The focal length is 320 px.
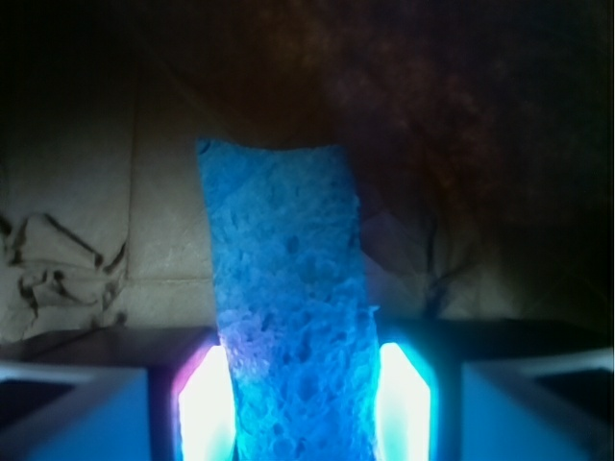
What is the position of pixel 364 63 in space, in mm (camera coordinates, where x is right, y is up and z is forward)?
(17, 41, 74)

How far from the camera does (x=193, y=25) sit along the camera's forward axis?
2.90 inches

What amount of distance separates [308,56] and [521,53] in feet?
0.180

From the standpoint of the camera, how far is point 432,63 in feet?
0.241

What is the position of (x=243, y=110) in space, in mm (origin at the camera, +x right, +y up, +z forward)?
(-12, 30, 76)

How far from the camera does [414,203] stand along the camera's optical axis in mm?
77

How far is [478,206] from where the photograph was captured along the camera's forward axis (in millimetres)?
76

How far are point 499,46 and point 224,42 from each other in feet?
0.224

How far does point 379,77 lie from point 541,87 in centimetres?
4.4

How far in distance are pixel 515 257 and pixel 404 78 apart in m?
0.053

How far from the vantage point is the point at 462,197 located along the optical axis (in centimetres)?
7.6

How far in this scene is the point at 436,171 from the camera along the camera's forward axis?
77mm

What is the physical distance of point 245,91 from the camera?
2.98 inches

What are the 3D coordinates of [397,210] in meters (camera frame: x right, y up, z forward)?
(0.026, 0.006, 0.078)

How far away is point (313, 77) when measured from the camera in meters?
0.074

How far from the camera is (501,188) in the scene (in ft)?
0.250

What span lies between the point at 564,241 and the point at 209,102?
0.098 m

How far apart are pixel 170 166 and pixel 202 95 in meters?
0.019
